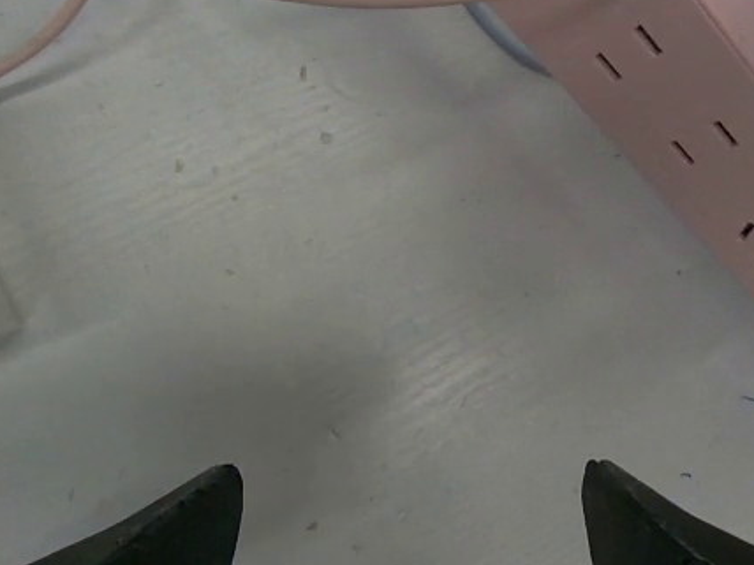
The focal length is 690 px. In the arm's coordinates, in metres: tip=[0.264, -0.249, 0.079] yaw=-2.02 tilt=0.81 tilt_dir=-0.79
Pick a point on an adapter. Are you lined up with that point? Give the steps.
Adapter: pixel (693, 58)
Going straight down, the gripper lands at: (349, 420)
Error right in the picture ≈ 0.057 m
Error up in the picture ≈ 0.089 m
Picture right, in the arm's axes = (cos(yaw), sin(yaw)) = (cos(-2.02), sin(-2.02)) = (-0.434, -0.901)
Picture up, in the arm's axes = (-sin(yaw), cos(yaw)) = (0.901, -0.434)
Move = error right × picture right + error up × picture up = 0.057 × (-0.434, -0.901) + 0.089 × (0.901, -0.434) = (0.055, -0.090) m
Goal = tip + move = (0.264, -0.249) + (0.055, -0.090) = (0.319, -0.339) m
Length of the move = √(0.055² + (-0.090)²) = 0.105 m
Lined up (within 0.02 m)? 0.105 ≥ 0.02, so no
